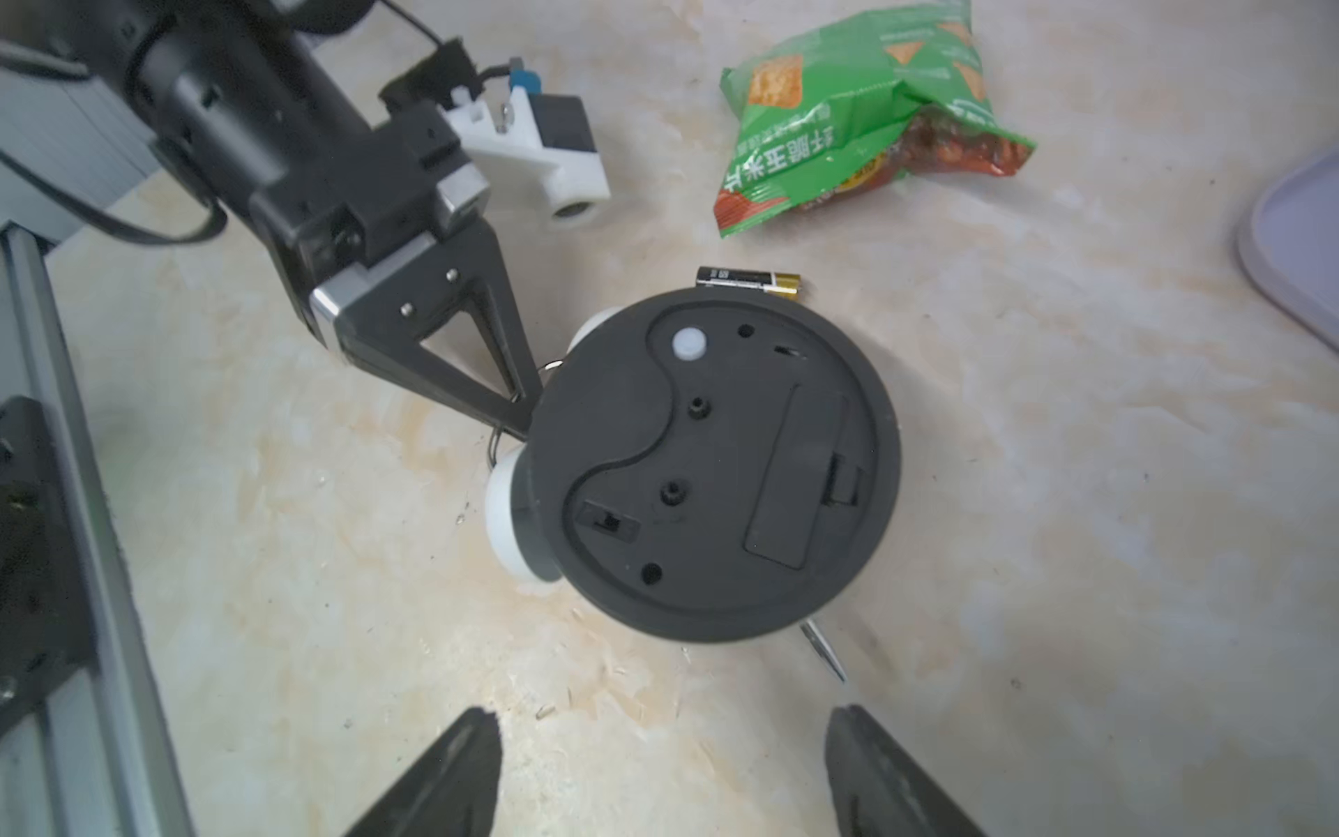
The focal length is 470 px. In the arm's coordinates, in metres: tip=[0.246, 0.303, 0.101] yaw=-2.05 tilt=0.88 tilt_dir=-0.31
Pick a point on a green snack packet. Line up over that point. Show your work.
Green snack packet: pixel (862, 106)
Spot straight below the gripper: (712, 689)
Offset right in the image ≈ 0.070 m
Offset up in the image ≈ 0.192 m
Image right, in the arm's axes = (cos(yaw), sin(yaw)) = (cos(-2.05), sin(-2.05)) = (-0.461, -0.887)
Image up, in the arm's axes = (-sin(yaw), cos(yaw)) = (0.887, -0.461)
Move = offset right × image right + offset up × image up = 0.070 × (-0.461, -0.887) + 0.192 × (0.887, -0.461) = (0.138, -0.151) m
Goal = tip + move = (0.246, 0.303) + (0.138, -0.151) = (0.384, 0.152) m
Length of the move = √(0.138² + (-0.151)²) = 0.205 m
Lined up already (within 0.02 m)? 0.205 ≥ 0.02, so no
